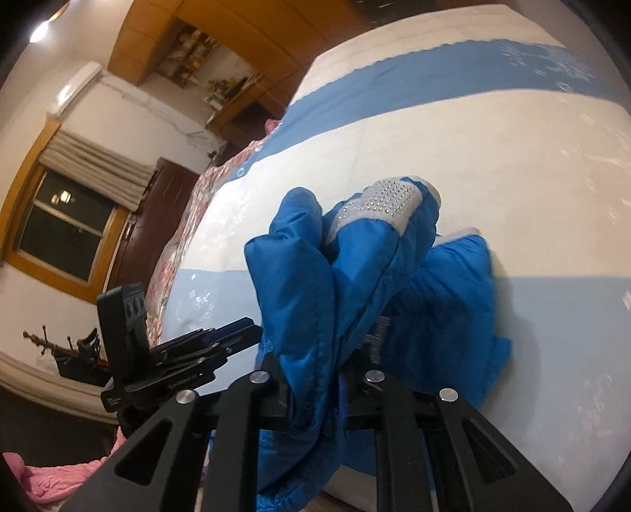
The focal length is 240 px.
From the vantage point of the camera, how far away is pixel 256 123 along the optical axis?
2417 mm

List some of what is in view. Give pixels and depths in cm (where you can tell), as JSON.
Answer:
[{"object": "pink floral quilt", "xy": [177, 236], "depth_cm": 197.1}, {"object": "window", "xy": [62, 228]}, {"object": "jacket", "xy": [347, 275], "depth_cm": 9.4}]

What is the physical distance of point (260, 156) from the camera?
26.18 inches

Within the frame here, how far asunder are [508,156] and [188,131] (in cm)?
319.4

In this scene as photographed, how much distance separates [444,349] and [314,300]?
0.507ft

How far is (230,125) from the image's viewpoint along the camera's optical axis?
8.112 ft

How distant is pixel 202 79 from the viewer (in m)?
2.187

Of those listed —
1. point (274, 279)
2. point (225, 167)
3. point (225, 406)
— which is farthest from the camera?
point (225, 167)

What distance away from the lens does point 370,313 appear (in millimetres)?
94

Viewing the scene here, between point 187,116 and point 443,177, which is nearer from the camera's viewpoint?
point 443,177

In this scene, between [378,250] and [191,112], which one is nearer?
[378,250]

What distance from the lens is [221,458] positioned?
0.043m

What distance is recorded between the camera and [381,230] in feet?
0.319

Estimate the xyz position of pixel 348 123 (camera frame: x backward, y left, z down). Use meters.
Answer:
(-0.450, -0.069, -0.307)

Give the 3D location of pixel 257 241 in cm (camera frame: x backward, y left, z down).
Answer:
(-10.0, 2.4, -1.1)

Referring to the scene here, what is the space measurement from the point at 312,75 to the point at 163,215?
214.1 centimetres

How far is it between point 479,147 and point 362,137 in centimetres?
22.7

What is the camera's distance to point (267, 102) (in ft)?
6.928
